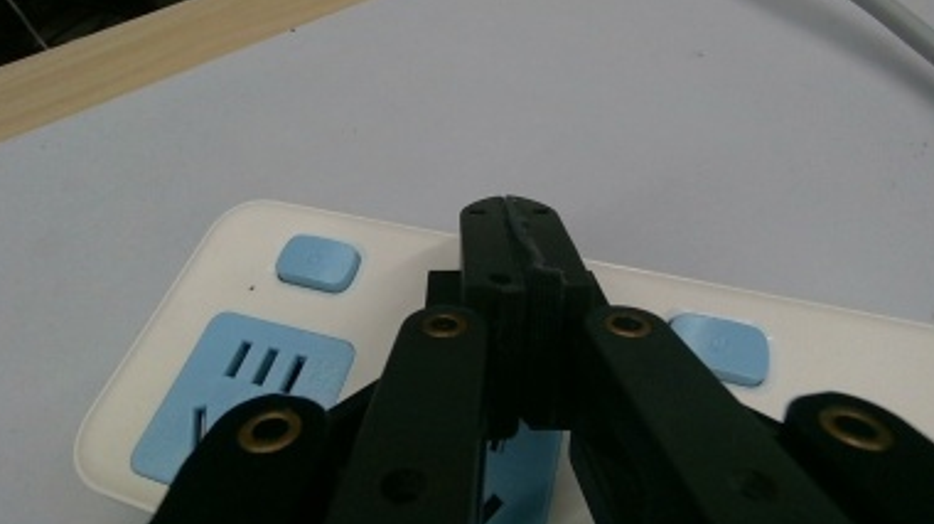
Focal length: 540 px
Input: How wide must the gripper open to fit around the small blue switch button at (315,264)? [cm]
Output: approximately 1.2 cm
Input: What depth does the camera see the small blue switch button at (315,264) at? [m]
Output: approximately 0.118 m
